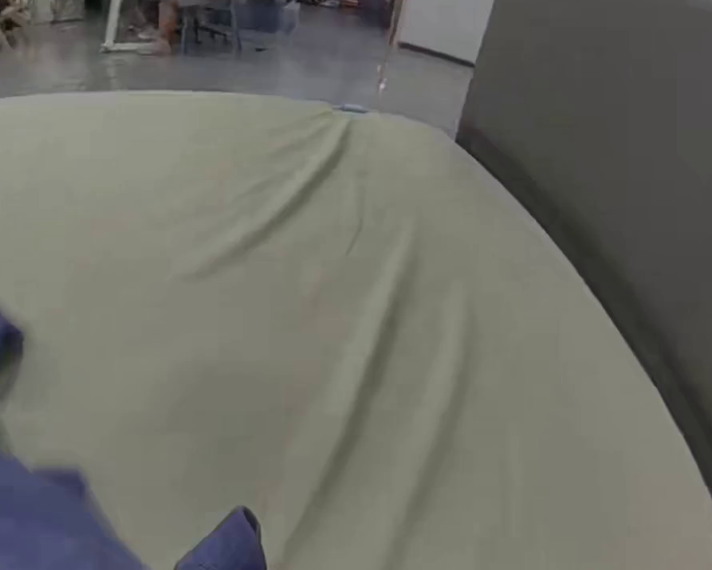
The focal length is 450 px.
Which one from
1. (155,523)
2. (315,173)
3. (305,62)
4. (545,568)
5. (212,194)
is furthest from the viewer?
(305,62)

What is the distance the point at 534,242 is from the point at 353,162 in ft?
1.029

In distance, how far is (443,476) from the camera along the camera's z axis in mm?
326

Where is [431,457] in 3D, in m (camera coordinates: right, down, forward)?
(0.064, 0.128, 0.336)

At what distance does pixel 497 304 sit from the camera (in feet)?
1.754

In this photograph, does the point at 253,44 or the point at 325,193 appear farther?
the point at 253,44

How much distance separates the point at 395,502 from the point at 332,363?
13.0 cm

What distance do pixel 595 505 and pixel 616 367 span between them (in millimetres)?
226

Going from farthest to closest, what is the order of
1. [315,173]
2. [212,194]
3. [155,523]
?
[315,173], [212,194], [155,523]

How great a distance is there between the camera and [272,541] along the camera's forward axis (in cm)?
24.4

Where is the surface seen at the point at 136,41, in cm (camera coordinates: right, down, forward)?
(-171.4, -225.9, 339.2)

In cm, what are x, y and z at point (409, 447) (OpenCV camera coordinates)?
(4.5, 12.1, 33.6)

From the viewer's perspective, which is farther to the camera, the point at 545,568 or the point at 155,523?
the point at 545,568

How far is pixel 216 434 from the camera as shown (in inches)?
11.53

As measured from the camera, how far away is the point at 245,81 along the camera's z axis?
3.096m

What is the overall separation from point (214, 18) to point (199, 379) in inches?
166.80

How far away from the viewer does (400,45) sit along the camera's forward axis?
6610mm

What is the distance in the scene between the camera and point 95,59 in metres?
3.118

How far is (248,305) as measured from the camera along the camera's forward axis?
0.406 meters

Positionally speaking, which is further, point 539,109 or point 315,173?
point 539,109

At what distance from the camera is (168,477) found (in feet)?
0.838

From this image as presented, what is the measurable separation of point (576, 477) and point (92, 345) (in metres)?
0.440

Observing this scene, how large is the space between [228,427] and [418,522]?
153 millimetres
